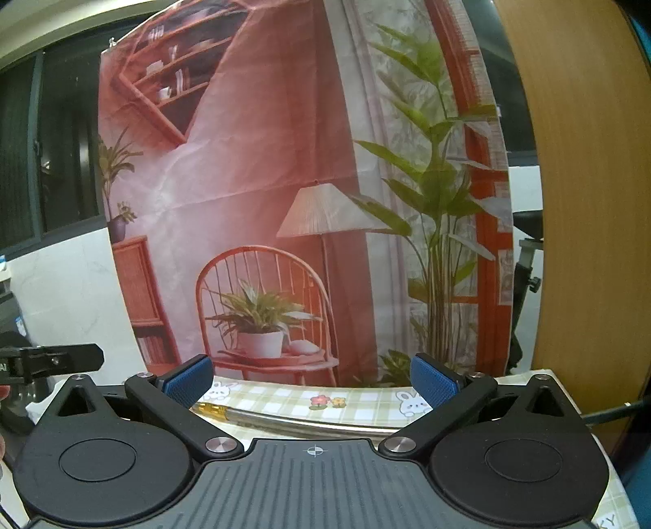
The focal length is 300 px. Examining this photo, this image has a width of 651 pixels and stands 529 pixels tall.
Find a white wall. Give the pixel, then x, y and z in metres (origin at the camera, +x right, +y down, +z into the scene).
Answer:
[61, 277], at (-1.244, -0.034, 1.109)

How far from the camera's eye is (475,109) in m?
0.597

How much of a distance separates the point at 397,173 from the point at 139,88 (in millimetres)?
868

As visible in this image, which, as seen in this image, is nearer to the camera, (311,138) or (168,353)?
(311,138)

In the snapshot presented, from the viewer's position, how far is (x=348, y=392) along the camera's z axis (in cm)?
65.1

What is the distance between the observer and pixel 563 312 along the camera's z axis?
48.0cm

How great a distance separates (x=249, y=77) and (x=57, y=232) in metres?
1.271

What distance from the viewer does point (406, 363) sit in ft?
2.670

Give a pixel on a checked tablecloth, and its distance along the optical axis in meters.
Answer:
(285, 401), 0.642 meters

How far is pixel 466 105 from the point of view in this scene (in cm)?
59.9

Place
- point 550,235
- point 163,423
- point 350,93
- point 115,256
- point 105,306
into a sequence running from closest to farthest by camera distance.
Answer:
point 163,423 → point 550,235 → point 350,93 → point 115,256 → point 105,306

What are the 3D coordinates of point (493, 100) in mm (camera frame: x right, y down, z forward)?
(462, -474, 578)

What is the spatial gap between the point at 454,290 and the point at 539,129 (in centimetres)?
46.1

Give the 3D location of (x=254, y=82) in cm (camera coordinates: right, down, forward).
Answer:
(-16.0, -53.9, 67.4)

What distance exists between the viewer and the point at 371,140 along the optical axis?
675 millimetres

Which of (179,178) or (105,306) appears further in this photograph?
(105,306)

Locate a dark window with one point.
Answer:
(49, 143)

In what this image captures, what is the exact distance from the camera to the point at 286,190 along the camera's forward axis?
74.6 cm

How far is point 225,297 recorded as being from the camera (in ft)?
2.830

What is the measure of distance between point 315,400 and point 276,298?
0.314m
